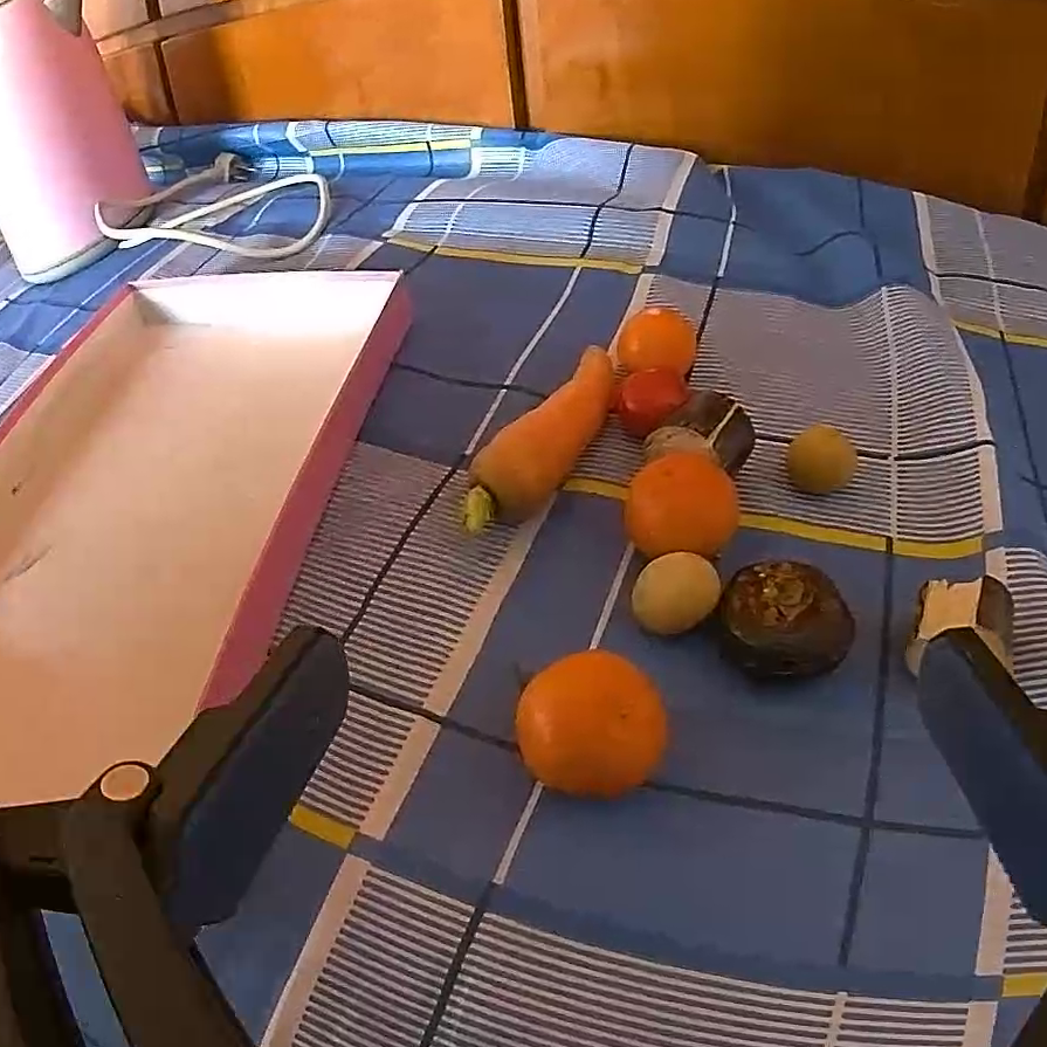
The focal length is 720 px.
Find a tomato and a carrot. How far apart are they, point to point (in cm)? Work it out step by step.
Tomato: pixel (649, 398), depth: about 29.0 cm
Carrot: pixel (532, 455), depth: about 25.7 cm
Offset across the image: about 4.8 cm
Depth offset = 29.0 - 25.7 = 3.3 cm
Total distance = sqrt(offset across the image^2 + depth offset^2) = sqrt(4.8^2 + 3.3^2) = 5.8 cm
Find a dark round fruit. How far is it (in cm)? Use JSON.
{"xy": [786, 625], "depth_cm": 20.4}
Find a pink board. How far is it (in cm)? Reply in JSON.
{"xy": [123, 535], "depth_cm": 24.5}
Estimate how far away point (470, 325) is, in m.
0.36
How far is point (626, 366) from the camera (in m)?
0.31
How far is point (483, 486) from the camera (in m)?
0.25
